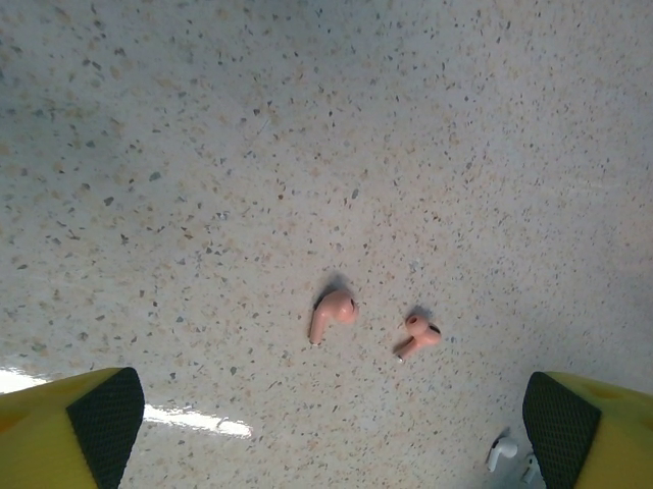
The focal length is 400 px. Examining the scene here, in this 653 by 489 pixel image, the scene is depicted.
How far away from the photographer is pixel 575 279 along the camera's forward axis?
346mm

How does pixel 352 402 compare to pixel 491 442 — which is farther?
pixel 491 442

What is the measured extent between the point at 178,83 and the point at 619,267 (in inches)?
16.84

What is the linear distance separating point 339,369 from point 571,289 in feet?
0.801

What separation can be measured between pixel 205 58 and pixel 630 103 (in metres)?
0.347

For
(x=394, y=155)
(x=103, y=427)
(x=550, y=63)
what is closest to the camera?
(x=103, y=427)

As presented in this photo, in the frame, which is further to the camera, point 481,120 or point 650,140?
point 650,140

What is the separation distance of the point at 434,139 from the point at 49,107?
17.8 centimetres

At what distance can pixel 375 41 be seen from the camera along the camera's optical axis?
18.9 centimetres

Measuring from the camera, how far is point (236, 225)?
0.174 m

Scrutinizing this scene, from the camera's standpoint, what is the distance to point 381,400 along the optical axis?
250 millimetres

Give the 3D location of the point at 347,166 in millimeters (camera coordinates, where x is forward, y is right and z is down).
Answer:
(197, 10, -38)

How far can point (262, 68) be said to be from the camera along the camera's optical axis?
0.164 meters

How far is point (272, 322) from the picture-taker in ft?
0.641

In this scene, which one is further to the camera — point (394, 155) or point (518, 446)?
point (518, 446)

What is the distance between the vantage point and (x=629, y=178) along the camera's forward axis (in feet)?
1.164

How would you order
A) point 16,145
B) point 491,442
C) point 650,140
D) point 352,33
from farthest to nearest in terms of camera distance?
point 650,140 > point 491,442 > point 352,33 > point 16,145

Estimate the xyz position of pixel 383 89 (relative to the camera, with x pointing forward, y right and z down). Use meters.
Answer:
(0.197, 0.028, -0.077)

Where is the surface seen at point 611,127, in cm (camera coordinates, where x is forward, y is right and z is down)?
(31.9, 23.1, -9.4)

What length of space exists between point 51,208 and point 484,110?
226mm

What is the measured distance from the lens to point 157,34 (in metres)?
0.142

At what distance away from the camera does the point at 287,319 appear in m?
0.199

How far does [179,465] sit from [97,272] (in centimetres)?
10.2
